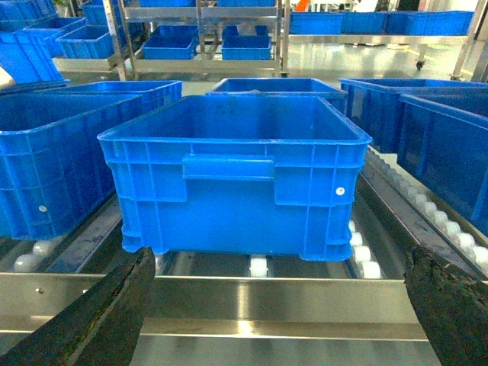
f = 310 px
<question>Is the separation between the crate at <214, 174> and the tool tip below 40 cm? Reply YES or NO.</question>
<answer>YES</answer>
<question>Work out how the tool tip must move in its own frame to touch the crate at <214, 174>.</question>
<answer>left 5.0 cm, then down 8.8 cm, then forward 22.5 cm</answer>
